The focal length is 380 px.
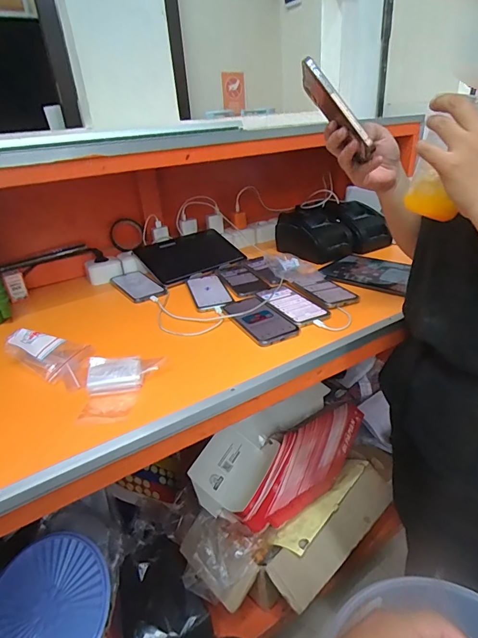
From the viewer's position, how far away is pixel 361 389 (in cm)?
137.2

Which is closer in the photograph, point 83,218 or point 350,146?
point 350,146

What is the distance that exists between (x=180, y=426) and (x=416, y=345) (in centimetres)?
38.2

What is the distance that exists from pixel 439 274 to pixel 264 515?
641 mm

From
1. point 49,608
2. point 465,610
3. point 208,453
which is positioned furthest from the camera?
point 208,453

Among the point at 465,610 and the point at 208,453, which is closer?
the point at 465,610

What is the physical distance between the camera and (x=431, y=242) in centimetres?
52.4

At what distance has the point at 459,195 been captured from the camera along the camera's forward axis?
37.9cm

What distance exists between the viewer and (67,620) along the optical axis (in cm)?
71.7

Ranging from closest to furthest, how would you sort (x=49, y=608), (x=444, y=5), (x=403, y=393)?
(x=403, y=393) → (x=49, y=608) → (x=444, y=5)

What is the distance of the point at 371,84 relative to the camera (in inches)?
53.62

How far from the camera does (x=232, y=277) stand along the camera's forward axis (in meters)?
0.916

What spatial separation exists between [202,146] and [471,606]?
84.4cm

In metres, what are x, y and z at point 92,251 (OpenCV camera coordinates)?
(-0.398, -0.184, 1.037)

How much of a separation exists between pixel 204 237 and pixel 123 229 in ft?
0.732

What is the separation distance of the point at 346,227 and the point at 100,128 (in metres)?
0.684

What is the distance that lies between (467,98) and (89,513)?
1009 mm

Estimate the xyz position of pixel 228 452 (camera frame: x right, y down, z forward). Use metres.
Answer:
(-0.028, 0.360, 1.025)

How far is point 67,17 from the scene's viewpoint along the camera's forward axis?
821 mm

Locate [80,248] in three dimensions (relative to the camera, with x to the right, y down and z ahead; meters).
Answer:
(-0.433, -0.191, 1.043)

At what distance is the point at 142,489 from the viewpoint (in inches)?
44.01

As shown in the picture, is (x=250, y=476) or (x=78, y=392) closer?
(x=78, y=392)

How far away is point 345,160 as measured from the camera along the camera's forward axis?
1.694 ft
